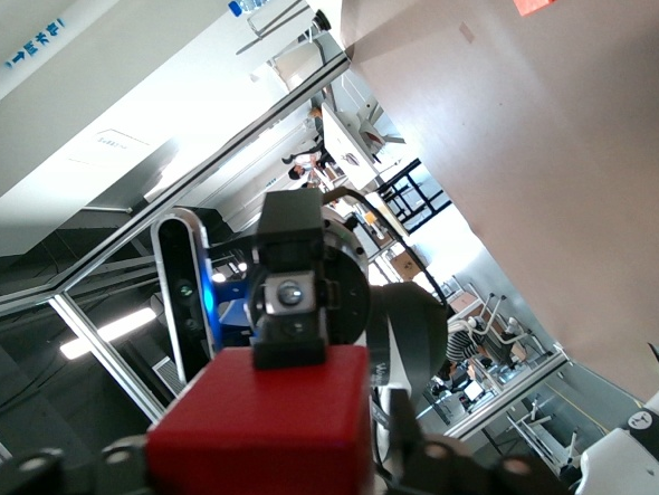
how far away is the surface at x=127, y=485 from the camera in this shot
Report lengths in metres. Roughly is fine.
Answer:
0.10 metres.
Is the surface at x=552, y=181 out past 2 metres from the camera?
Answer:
No.
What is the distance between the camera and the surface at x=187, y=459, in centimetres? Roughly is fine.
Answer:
10 centimetres.
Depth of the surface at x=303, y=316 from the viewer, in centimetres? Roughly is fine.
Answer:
14 centimetres.
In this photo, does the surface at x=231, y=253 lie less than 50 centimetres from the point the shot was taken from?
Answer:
Yes.
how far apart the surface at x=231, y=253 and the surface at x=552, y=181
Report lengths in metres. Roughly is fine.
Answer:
0.64 metres.
